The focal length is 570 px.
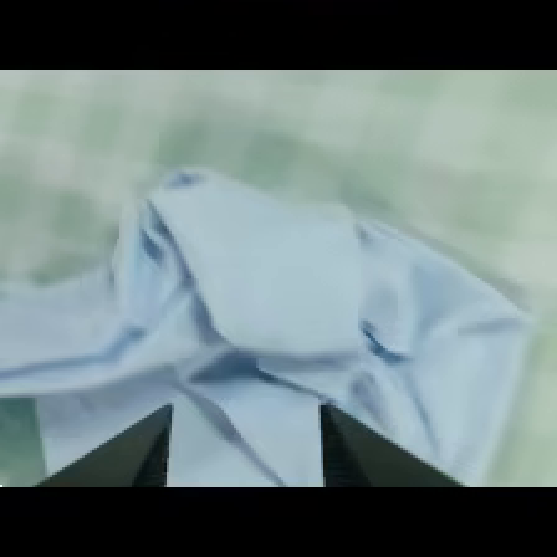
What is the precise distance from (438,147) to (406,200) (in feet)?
0.12

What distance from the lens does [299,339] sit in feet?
1.26

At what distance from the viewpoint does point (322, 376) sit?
1.271ft

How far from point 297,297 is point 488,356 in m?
0.13

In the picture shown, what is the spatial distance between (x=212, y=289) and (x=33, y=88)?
0.874 feet

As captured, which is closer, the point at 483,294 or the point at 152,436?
the point at 152,436

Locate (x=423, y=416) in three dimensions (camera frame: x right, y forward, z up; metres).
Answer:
(0.120, 0.378, -0.070)

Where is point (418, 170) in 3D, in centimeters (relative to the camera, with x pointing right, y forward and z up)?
(11.6, 37.6, 9.3)

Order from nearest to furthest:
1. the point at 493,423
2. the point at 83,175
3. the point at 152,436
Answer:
the point at 152,436 < the point at 493,423 < the point at 83,175

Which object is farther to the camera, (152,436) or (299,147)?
(299,147)

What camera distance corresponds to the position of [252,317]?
0.39m

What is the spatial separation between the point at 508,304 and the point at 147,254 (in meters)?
0.24

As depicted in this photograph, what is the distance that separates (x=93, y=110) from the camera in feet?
1.56

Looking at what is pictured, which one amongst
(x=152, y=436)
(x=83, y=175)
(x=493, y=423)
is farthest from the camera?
(x=83, y=175)

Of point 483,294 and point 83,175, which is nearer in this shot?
point 483,294

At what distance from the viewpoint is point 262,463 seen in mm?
395

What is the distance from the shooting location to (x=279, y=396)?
393mm

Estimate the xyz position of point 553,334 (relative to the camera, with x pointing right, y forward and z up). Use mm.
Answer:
(190, 349, -14)

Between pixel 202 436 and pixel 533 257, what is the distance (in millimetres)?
248

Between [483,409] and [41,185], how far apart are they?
393 millimetres

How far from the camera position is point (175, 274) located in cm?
40.3

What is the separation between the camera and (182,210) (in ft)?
1.33

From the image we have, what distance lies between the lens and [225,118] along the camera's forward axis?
0.43 metres
